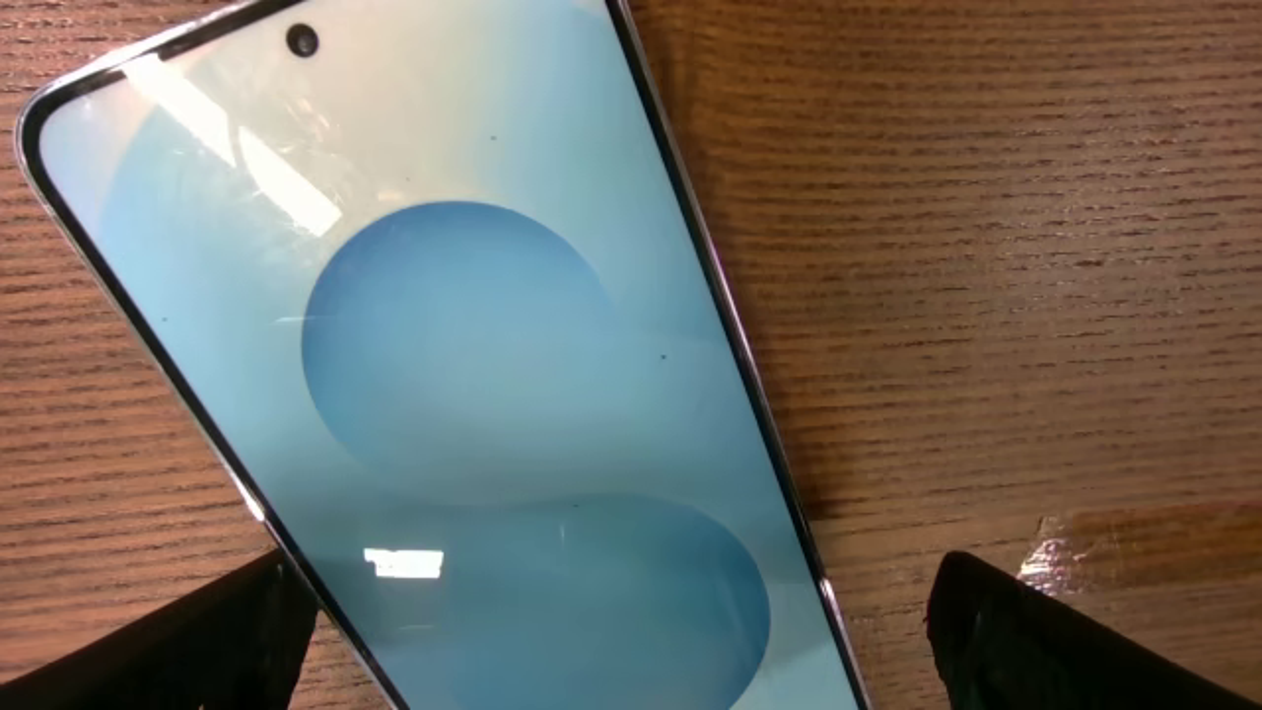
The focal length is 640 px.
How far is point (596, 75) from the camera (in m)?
0.082
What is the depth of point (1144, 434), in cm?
11.3
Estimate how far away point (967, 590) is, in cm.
8.6
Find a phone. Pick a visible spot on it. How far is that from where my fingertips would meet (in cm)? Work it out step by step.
Where the fingertips would meet: pixel (625, 582), depth: about 9.5 cm
Phone: pixel (361, 184), depth: about 8.3 cm
Ahead = object depth - fingertip depth = 8.3 - 9.5 = -1.2 cm
Right of the fingertips: about -3.4 cm
Down from the fingertips: about -5.6 cm
Straight-line distance = sqrt(ahead^2 + right^2 + down^2) = sqrt((-1.2)^2 + (-3.4)^2 + (-5.6)^2) = 6.7 cm
